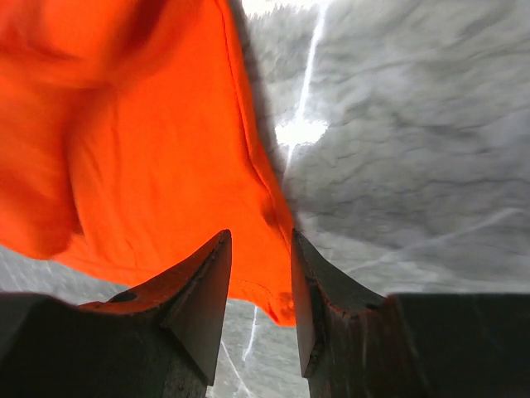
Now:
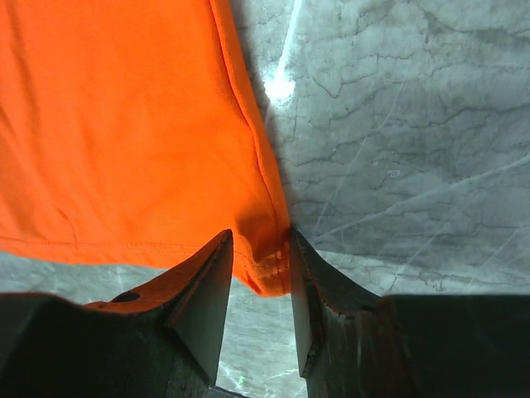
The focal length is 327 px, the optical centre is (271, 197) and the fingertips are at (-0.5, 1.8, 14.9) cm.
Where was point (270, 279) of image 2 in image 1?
[286, 311]
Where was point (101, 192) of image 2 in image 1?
[159, 229]
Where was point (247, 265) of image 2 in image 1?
[269, 298]
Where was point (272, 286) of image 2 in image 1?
[288, 317]
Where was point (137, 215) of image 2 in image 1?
[184, 249]
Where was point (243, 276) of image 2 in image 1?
[265, 307]
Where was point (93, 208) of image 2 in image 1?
[152, 241]
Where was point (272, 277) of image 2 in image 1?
[288, 309]
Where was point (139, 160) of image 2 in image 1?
[187, 207]
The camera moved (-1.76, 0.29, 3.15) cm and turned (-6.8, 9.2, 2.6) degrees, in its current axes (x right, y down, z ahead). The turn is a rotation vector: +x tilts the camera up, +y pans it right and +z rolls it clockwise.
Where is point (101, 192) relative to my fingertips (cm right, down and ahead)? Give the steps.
Match in image 1: (159, 229)
Lens distortion: small
Without the rotation = (159, 229) rotated by (6.8, -9.2, -2.6) degrees = (98, 198)
Shift in y = 198 - 192 = 6 px, too small to triangulate
Depth by eye ≈ 17.7 cm
Right of the camera = (x - centre x) * depth / focal length = (101 - 271) * 17.7 / 327 = -9.2 cm
Down from the camera = (y - centre y) * depth / focal length = (192 - 197) * 17.7 / 327 = -0.3 cm
From the fingertips = (right, down, depth) - fingertips = (-9.2, -0.3, 17.7) - (-0.5, 1.8, 14.9) = (-8.7, -2.1, 2.8) cm
Is that point where the fingertips would close? no
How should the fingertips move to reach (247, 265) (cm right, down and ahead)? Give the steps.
Match in image 1: (269, 298)
Lens distortion: small
Without the rotation = (269, 298) rotated by (6.8, -9.2, -2.6) degrees = (220, 259)
Shift in x = 220 - 247 = -27 px
Pixels from centre = 220 - 271 = -51 px
Depth = (focal length * move right - pixels from centre * move ahead) / shift = (327 * (-1.76) - (-51) * 3.15) / (-27) = (-575.52 - (-160.65)) / (-27) = -414.87 / (-27) = 15.4 cm
Right of the camera = (x - centre x) * depth / focal length = (247 - 271) * 15.4 / 327 = -1.1 cm
Down from the camera = (y - centre y) * depth / focal length = (265 - 197) * 15.4 / 327 = 3.2 cm
From the fingertips = (right, down, depth) - fingertips = (-1.1, 3.2, 15.4) - (-0.5, 1.8, 14.9) = (-0.6, 1.4, 0.5) cm
Is that point where the fingertips would close? maybe
